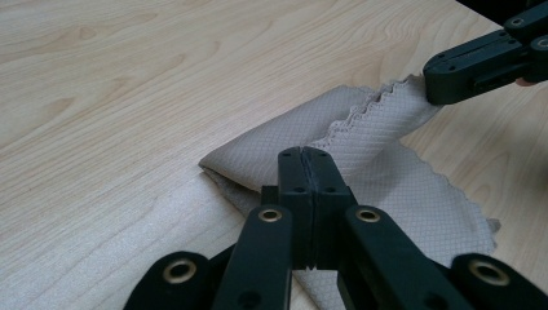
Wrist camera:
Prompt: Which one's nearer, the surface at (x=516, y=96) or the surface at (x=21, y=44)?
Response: surface at (x=21, y=44)

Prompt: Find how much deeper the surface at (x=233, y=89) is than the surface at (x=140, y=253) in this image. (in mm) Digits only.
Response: 73

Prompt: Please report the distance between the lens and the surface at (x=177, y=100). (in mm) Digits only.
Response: 193

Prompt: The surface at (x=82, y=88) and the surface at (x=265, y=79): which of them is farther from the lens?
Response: surface at (x=265, y=79)

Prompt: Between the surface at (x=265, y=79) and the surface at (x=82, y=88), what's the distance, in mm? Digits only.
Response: 127

